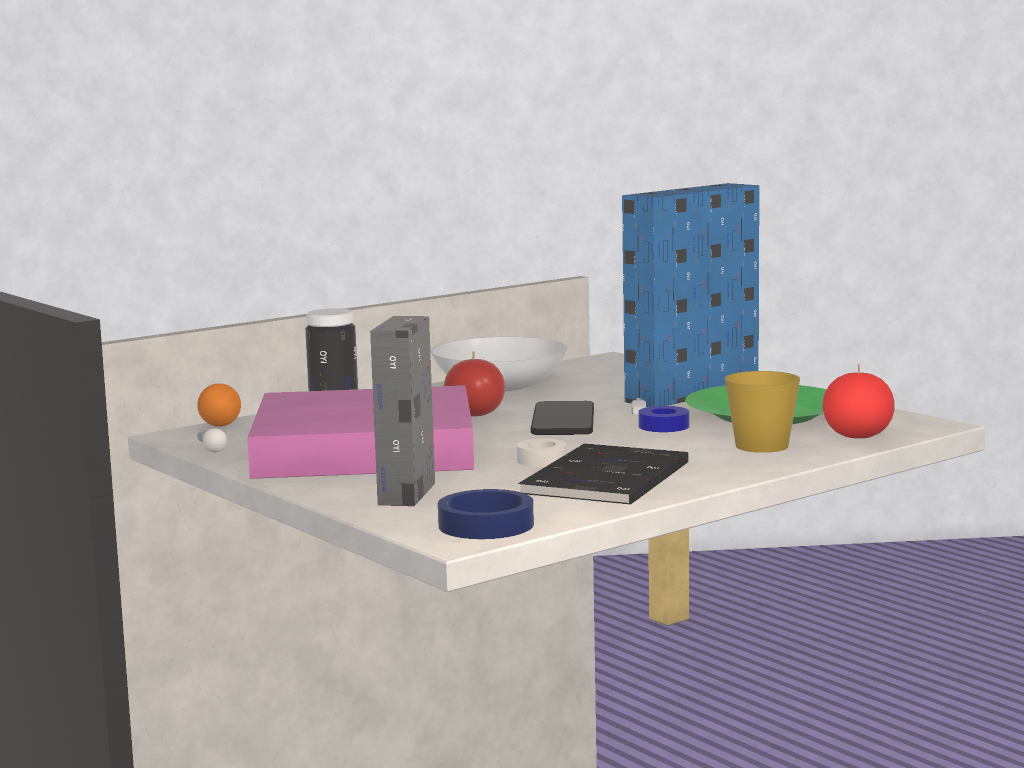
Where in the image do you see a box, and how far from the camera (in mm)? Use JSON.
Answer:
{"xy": [402, 410], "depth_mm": 1741}

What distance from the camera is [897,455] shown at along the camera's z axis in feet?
6.39

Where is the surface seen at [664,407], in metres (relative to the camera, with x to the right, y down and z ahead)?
(0.187, 0.029, 2.098)

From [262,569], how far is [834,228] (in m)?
2.47

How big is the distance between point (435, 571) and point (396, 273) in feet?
9.17

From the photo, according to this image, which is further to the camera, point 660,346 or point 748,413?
point 660,346

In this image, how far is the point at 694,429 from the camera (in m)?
2.06

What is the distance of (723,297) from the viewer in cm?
223.4

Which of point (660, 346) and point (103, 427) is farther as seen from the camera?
point (660, 346)

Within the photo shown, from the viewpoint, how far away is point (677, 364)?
2.19m

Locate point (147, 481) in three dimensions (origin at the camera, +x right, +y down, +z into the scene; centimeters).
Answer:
(-47.0, 12.6, 220.4)

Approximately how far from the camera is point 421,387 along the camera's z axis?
1779 millimetres

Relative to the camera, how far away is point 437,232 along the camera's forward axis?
170.33 inches

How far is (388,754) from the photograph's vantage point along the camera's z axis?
250.8 centimetres

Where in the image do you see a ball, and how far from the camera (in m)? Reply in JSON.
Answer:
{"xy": [219, 404], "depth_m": 2.113}

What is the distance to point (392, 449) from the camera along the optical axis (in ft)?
5.75

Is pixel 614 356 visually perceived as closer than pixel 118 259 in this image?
Yes

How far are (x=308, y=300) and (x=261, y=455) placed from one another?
8.151 ft

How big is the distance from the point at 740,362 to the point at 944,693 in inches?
61.42
